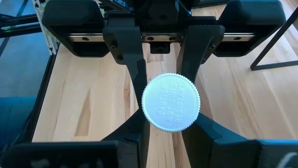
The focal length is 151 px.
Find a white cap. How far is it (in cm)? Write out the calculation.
Location: (170, 102)
Edge pixels: (141, 102), (200, 102)
Size in the image = 200 - 141 = 59 px
Actual size ≈ 2.6 cm
Depth = focal length · actual size / size in the image = 151 · 2.6 / 59 = 6.7 cm
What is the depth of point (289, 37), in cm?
37.6
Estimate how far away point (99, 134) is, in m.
0.325
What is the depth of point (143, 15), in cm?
12.0
